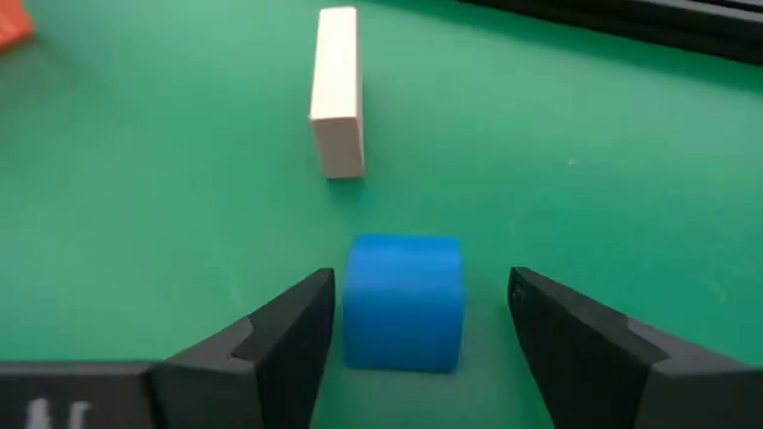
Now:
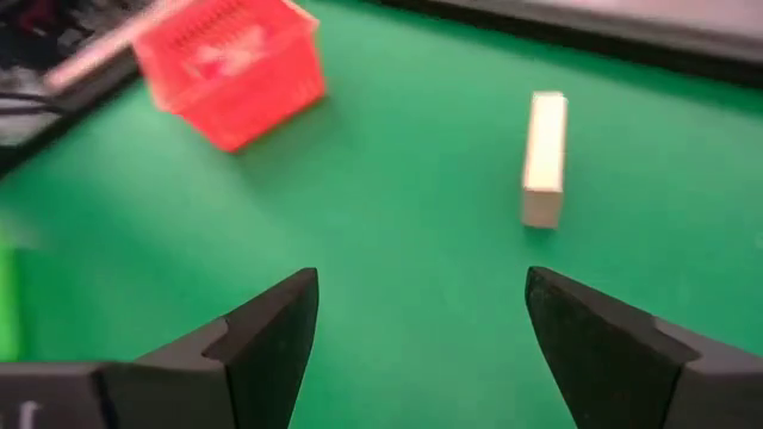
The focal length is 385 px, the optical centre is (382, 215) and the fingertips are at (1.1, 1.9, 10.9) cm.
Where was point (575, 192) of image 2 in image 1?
[380, 132]
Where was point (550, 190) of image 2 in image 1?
[343, 117]
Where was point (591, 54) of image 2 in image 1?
out of view
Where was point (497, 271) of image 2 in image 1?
[293, 243]
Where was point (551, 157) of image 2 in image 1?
[344, 77]
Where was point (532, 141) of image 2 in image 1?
[317, 59]
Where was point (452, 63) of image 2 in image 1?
out of view
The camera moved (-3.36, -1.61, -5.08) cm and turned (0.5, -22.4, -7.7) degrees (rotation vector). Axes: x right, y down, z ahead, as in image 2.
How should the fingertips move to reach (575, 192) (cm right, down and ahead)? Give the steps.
Match in image 1: (380, 132)
Lens distortion: small
Corrected for the turn = (380, 132) rotated by (-0.5, 22.4, 7.7) degrees = (550, 140)
Shift in y = 140 - 192 = -52 px
Pixels from centre = 140 - 215 = -75 px
Depth = (focal length · move down - pixels from centre · move ahead) / shift = (385 · (-1.61) - (-75) · (-5.08)) / (-52) = (-619.85 - 381) / (-52) = -1000.85 / (-52) = 19.2 cm
Right of the camera = (x - centre x) · depth / focal length = (575 - 382) · 19.2 / 385 = 9.6 cm
Down from the camera = (y - centre y) · depth / focal length = (192 - 215) · 19.2 / 385 = -1.1 cm
Offset = (right, down, depth) - fingertips = (9.6, -1.1, 19.2) - (1.1, 1.9, 10.9) = (8.5, -3.0, 8.3) cm
Between the fingers? no
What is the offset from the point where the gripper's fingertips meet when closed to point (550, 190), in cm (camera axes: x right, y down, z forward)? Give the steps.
Match in image 1: (343, 117)
Lens distortion: small
Corrected for the turn = (343, 117) rotated by (-0.5, 22.4, 7.7) degrees = (511, 122)
Shift in y = 122 - 190 = -68 px
Pixels from centre = 122 - 215 = -93 px
Depth = (focal length · move down - pixels from centre · move ahead) / shift = (385 · (-1.61) - (-93) · (-5.08)) / (-68) = (-619.85 - 472.44) / (-68) = -1092.29 / (-68) = 16.1 cm
Right of the camera = (x - centre x) · depth / focal length = (550 - 382) · 16.1 / 385 = 7.0 cm
Down from the camera = (y - centre y) · depth / focal length = (190 - 215) · 16.1 / 385 = -1.0 cm
Offset = (right, down, depth) - fingertips = (7.0, -1.0, 16.1) - (1.1, 1.9, 10.9) = (5.9, -2.9, 5.2) cm
Between the fingers? no
